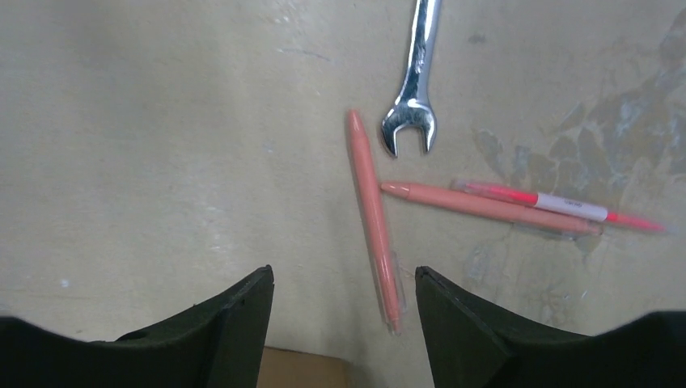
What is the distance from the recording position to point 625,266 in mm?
239

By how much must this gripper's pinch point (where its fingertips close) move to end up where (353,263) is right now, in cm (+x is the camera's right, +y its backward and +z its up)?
(0.5, -7.9, -1.6)

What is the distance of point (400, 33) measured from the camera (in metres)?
0.20

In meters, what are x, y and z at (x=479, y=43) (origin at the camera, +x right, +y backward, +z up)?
(0.075, -0.202, 0.090)

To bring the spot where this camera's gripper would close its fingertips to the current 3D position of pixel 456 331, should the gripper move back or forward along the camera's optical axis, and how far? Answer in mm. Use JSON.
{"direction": "back", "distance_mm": 57}

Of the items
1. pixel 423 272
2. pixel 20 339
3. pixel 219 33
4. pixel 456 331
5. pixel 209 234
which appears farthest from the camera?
pixel 209 234

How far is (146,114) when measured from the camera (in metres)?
0.20

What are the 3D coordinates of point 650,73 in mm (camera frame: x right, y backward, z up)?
(183, -212, 77)

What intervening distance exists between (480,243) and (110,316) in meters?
0.24

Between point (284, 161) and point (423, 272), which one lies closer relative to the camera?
point (423, 272)

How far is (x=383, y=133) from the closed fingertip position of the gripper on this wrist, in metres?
0.09

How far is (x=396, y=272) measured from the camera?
0.23 m

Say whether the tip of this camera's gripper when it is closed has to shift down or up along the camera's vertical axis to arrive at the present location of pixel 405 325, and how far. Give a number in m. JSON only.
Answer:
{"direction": "down", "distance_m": 0.060}

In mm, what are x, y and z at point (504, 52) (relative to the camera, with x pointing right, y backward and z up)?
(91, -204, 86)

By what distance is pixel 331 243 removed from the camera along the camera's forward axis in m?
0.22

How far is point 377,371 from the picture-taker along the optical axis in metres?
0.24

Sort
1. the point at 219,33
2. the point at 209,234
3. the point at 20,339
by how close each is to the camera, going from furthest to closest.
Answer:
1. the point at 209,234
2. the point at 219,33
3. the point at 20,339

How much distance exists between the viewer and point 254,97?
7.95 inches

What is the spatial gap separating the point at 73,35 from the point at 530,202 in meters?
0.28

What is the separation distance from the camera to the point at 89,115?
199 mm

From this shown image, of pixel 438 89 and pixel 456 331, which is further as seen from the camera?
pixel 438 89

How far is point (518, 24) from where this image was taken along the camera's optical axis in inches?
7.93

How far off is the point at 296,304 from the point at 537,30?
0.22 meters

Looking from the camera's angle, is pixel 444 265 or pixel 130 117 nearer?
pixel 130 117

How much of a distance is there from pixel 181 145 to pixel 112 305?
0.379ft

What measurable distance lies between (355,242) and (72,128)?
7.03 inches

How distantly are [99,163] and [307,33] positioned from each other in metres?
0.14
